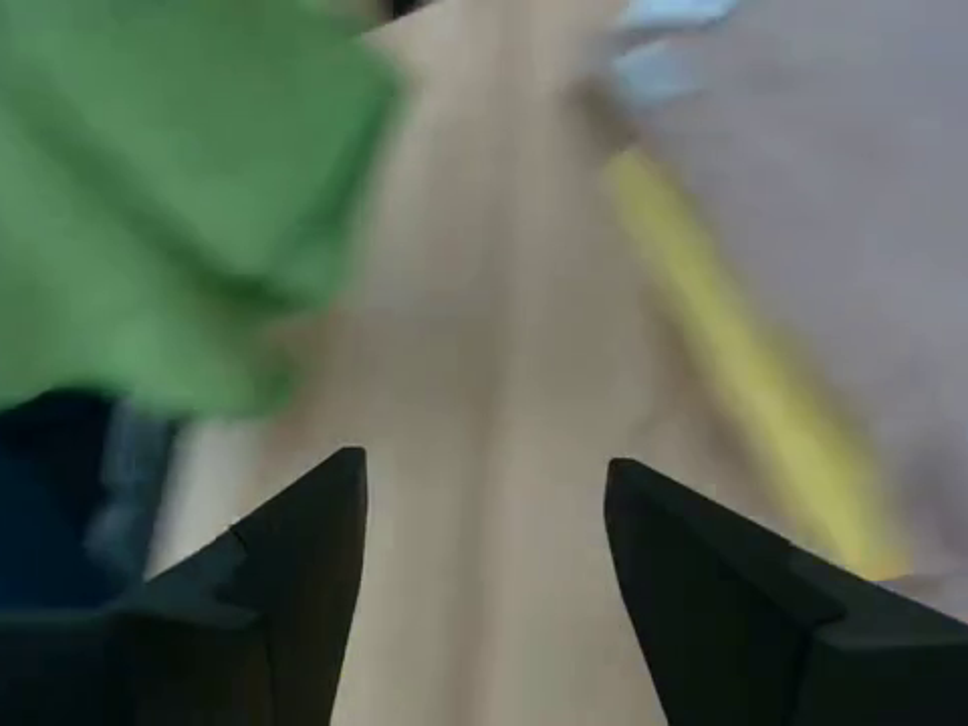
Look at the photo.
**Question:** How far in the gripper's pointing direction does the green towel located at (x=105, y=152) lie beyond the fingertips? Give it in inches. Tell me briefly.
**Answer:** Roughly 2.8 in ahead of the tips.

**Question:** Can you see if the green towel located at (x=105, y=152) is left of the fingertips? (yes/no)
**Answer:** Yes

**Question:** Before grasping, in my camera's picture, do I need to go up or down to point straight at the green towel located at (x=105, y=152)? Answer in a sentence.
**Answer:** Camera frame says up.

